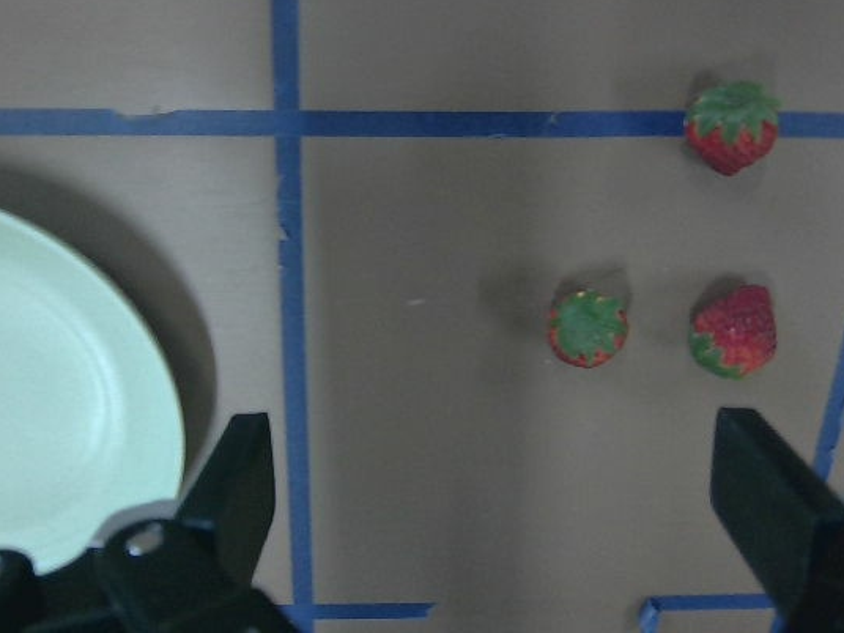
### How much up-down offset separates the strawberry at (731, 125) from the TCP's approach line in the tool frame?
62mm up

### Please tell me the depth of the plate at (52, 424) as seen from the camera.
Around 306mm

### How far away from the viewer does the strawberry at (731, 125) sit?
Around 254mm

